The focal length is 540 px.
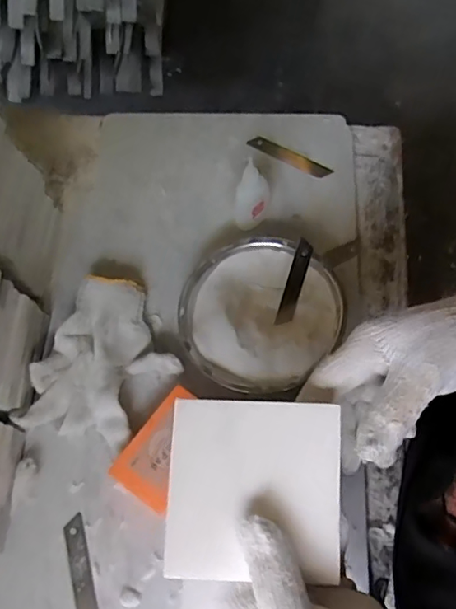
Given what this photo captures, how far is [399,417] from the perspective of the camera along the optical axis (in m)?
0.310

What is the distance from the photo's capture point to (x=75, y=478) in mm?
487

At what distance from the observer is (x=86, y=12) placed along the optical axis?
59.31 inches

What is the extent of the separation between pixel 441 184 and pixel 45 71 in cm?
123.8

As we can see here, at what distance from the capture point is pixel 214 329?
0.497 meters

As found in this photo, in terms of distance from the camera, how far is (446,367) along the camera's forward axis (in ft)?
1.025

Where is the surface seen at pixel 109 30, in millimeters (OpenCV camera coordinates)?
(-320, -746, 1510)

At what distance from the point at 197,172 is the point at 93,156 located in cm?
13.3

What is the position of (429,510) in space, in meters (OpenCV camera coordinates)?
(0.125, 0.127, 0.326)

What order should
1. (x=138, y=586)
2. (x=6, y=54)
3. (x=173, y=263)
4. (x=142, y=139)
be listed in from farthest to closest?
1. (x=6, y=54)
2. (x=142, y=139)
3. (x=173, y=263)
4. (x=138, y=586)

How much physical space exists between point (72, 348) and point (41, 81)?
1399 millimetres

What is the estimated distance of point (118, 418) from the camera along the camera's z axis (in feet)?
1.592

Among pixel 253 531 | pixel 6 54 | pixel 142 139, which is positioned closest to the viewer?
pixel 253 531

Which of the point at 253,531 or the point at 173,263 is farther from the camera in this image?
the point at 173,263

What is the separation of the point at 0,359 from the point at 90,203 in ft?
0.724

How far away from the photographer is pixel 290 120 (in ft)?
2.086

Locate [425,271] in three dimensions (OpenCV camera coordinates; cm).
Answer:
(56.8, -9.4, 151.6)

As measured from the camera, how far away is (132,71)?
1.623 metres

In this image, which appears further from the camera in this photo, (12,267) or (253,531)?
(12,267)

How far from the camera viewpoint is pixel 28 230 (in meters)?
0.533

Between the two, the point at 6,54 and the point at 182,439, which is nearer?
the point at 182,439

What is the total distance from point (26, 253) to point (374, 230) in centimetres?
35.2

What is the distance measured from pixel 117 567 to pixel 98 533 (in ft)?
0.107
